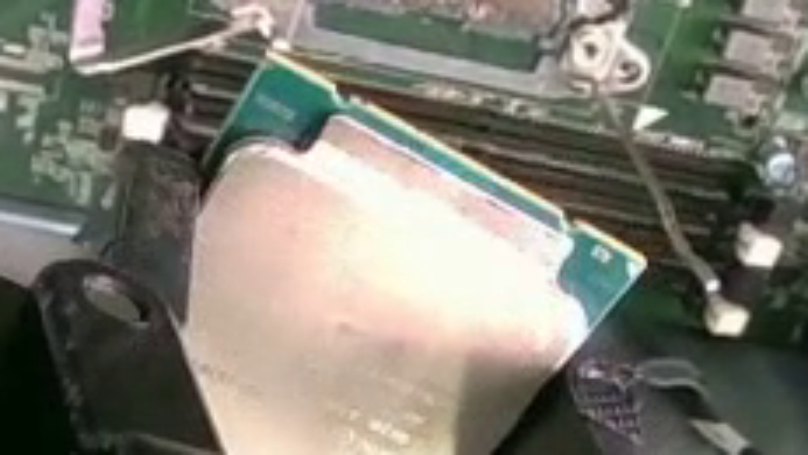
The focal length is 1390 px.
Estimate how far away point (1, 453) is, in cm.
10.9
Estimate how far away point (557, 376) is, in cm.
14.6
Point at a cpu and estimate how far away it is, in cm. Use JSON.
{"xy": [383, 323], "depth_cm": 14.3}
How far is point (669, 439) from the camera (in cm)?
32.5
